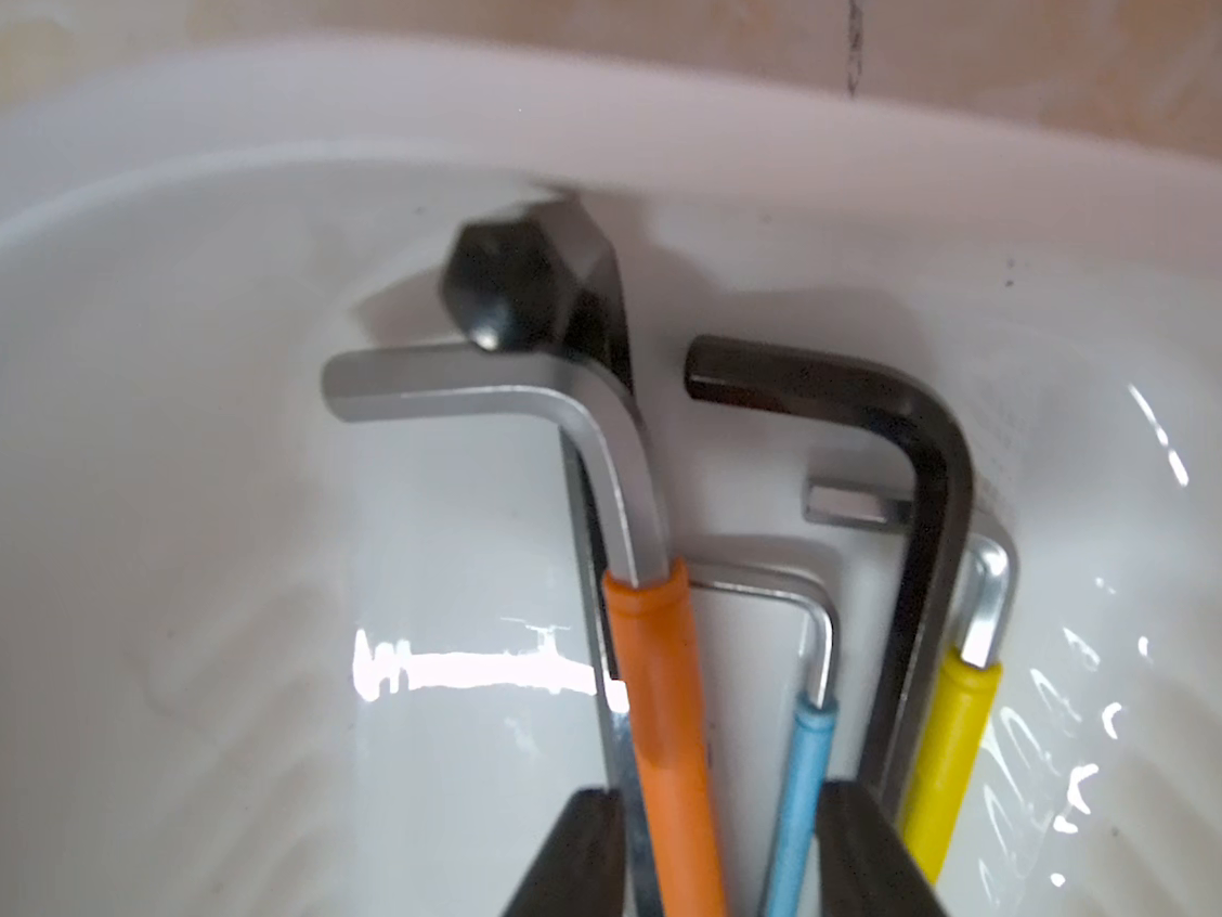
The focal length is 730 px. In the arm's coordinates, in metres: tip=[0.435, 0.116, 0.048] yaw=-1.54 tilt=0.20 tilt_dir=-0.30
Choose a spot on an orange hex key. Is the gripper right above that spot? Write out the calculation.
Orange hex key: pixel (663, 691)
Where the gripper would land: (703, 772)
Offset right in the image: about -0.006 m
Offset up in the image: about 0.014 m
Image right, in the arm's axes = (cos(yaw), sin(yaw)) = (cos(-1.54), sin(-1.54)) = (0.031, -1.000)
Image up, in the arm's axes = (-sin(yaw), cos(yaw)) = (1.000, 0.031)
Move = offset right * image right + offset up * image up = -0.006 * (0.031, -1.000) + 0.014 * (1.000, 0.031) = (0.014, 0.006) m
Goal = tip + move = (0.435, 0.116) + (0.014, 0.006) = (0.449, 0.122) m
Length of the move = sqrt(0.014^2 + 0.006^2) = 0.015 m
Lined up (within 0.02 m)? 0.015 < 0.02, so yes
